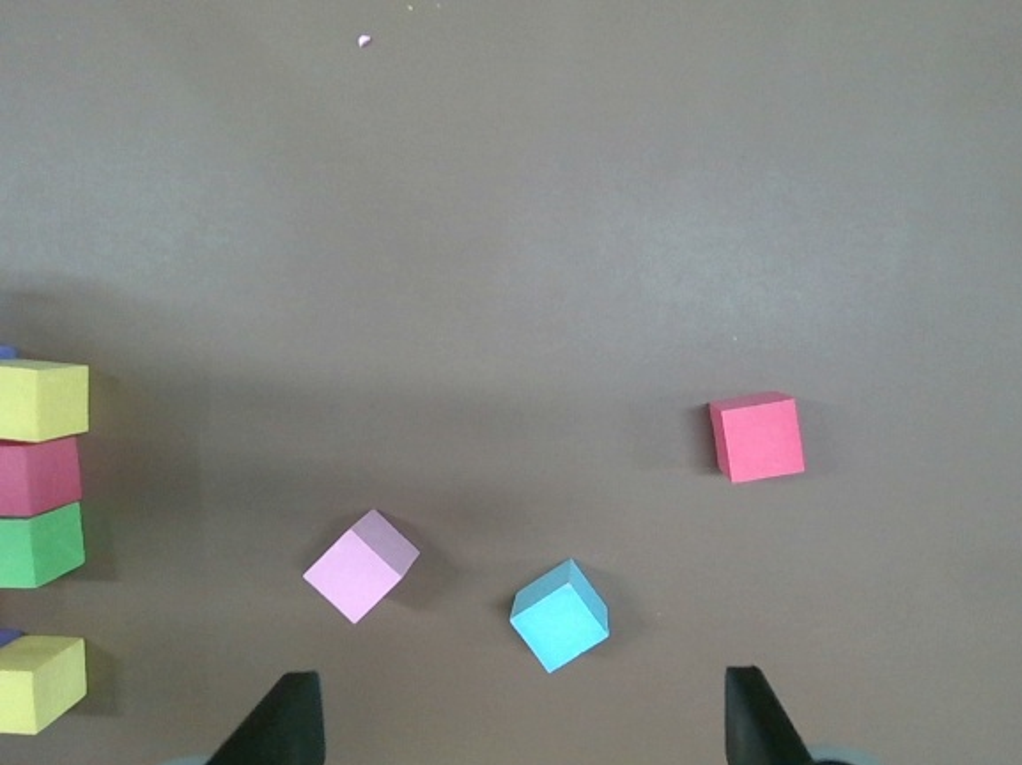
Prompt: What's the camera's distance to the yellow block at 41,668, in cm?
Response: about 59 cm

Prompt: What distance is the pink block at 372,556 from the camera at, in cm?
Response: about 56 cm

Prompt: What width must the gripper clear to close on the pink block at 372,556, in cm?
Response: about 8 cm

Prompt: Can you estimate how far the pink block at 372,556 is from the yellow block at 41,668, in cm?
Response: about 32 cm

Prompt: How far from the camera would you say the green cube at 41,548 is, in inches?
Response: about 23 in

